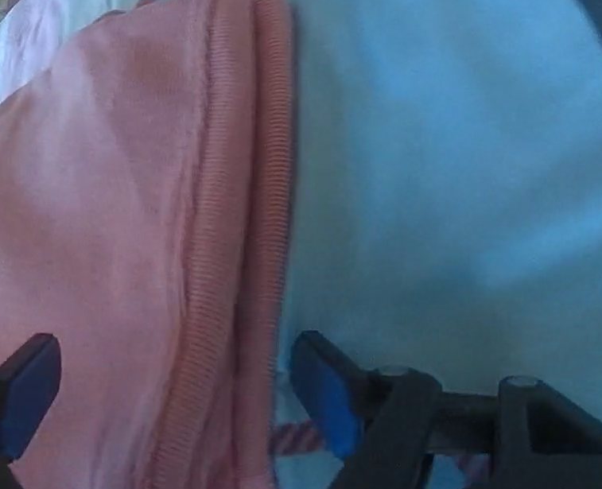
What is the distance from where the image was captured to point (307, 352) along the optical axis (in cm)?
13.1

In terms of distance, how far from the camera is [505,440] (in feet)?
0.26

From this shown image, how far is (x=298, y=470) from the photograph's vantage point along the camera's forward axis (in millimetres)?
142

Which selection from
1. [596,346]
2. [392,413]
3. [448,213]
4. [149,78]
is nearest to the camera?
[392,413]

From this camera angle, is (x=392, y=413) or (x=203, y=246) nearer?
(x=392, y=413)

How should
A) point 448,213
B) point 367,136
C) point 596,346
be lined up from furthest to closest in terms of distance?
point 367,136, point 448,213, point 596,346

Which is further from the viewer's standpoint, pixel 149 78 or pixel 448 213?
pixel 149 78

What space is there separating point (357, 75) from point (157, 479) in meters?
0.12

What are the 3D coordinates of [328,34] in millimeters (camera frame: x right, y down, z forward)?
(11, -67, 183)

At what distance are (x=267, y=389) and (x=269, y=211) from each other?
0.172 ft

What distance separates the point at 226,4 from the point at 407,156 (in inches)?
3.75

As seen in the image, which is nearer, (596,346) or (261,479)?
(596,346)

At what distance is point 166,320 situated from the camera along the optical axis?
0.485 feet

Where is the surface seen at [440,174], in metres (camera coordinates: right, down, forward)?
(0.035, -0.017, 0.145)

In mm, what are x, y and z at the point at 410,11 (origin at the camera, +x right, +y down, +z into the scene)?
(34, -67, 163)

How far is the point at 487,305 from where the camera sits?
5.05 inches

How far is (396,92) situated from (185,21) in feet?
0.29

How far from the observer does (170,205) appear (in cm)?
16.8

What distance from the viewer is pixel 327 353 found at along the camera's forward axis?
0.410 feet

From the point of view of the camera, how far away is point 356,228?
6.19 inches

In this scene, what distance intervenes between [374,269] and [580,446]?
80 mm

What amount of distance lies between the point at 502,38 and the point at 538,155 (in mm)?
34

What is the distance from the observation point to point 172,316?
14.7 centimetres
